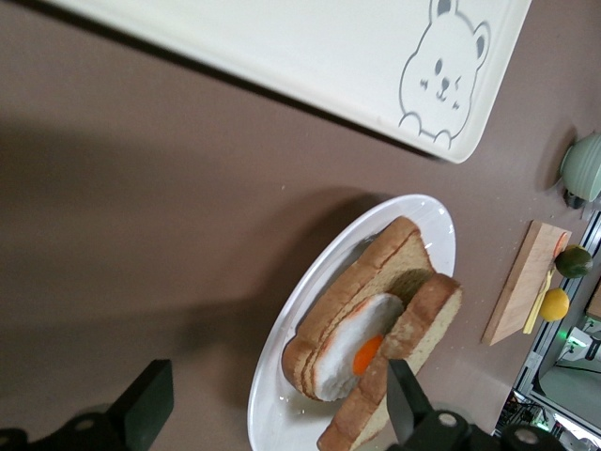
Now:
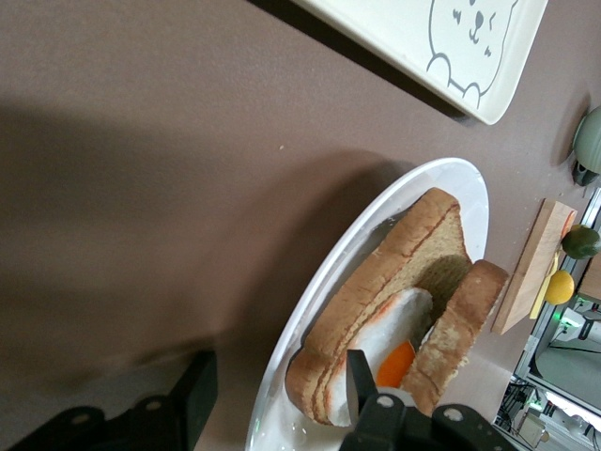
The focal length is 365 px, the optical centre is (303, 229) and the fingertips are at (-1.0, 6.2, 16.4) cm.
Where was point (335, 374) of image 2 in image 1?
[320, 356]
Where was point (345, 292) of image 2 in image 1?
[329, 294]
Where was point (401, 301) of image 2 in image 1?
[373, 302]
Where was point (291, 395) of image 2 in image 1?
[285, 371]
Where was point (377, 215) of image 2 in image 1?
[353, 236]
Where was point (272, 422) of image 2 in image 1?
[270, 392]
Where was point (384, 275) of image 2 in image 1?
[359, 282]
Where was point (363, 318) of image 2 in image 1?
[343, 315]
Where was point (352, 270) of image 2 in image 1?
[336, 277]
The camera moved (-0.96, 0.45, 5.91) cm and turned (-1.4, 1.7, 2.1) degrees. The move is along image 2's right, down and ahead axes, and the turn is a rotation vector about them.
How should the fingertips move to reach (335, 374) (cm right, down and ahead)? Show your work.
In image 1: (320, 356)
Lens distortion: small
Without the rotation = (320, 356) rotated by (1.4, -1.7, -2.1) degrees = (314, 345)
Parallax in y = 345 - 374 = -29 px
Pixels from centre = 345 - 229 = 116 px
Depth = (focal length × move down - pixels from centre × move ahead) / parallax = (365 × 0.45 - 116 × 5.91) / (-29) = (164.25 - 685.56) / (-29) = -521.31 / (-29) = 18.0 cm
Right of the camera = (x - centre x) × depth / focal length = (335 - 303) × 18.0 / 365 = 1.6 cm
Down from the camera = (y - centre y) × depth / focal length = (374 - 229) × 18.0 / 365 = 7.2 cm
From the fingertips = (right, down, depth) - fingertips = (1.6, 7.2, 18.0) - (-1.0, 6.2, 16.4) = (2.6, 1.0, 1.6) cm
Between the fingers? maybe
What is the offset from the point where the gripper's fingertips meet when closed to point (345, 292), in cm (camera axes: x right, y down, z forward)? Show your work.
In image 1: (329, 294)
Lens distortion: small
Without the rotation = (329, 294) rotated by (1.4, -1.7, -2.1) degrees = (320, 284)
Parallax in x = 320 - 345 = -25 px
Pixels from centre = 320 - 303 = 17 px
Depth = (focal length × move right - pixels from centre × move ahead) / parallax = (365 × (-0.96) - 17 × 5.91) / (-25) = (-350.4 - 100.47) / (-25) = -450.87 / (-25) = 18.0 cm
Right of the camera = (x - centre x) × depth / focal length = (345 - 303) × 18.0 / 365 = 2.1 cm
Down from the camera = (y - centre y) × depth / focal length = (292 - 229) × 18.0 / 365 = 3.1 cm
From the fingertips = (right, down, depth) - fingertips = (2.1, 3.1, 18.0) - (-1.0, 6.2, 16.4) = (3.1, -3.1, 1.6) cm
Between the fingers? no
